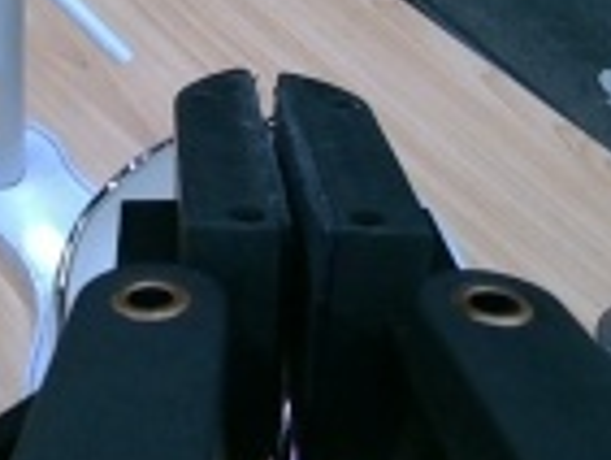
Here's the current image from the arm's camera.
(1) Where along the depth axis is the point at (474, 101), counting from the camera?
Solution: It's roughly 0.492 meters from the lens.
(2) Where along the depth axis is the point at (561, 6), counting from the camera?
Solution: It's roughly 1.568 meters from the lens.
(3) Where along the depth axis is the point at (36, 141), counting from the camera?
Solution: It's roughly 0.407 meters from the lens.
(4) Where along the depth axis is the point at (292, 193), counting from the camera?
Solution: It's roughly 0.095 meters from the lens.
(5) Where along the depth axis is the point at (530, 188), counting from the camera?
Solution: It's roughly 0.466 meters from the lens.
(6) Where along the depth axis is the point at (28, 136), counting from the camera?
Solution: It's roughly 0.407 meters from the lens.
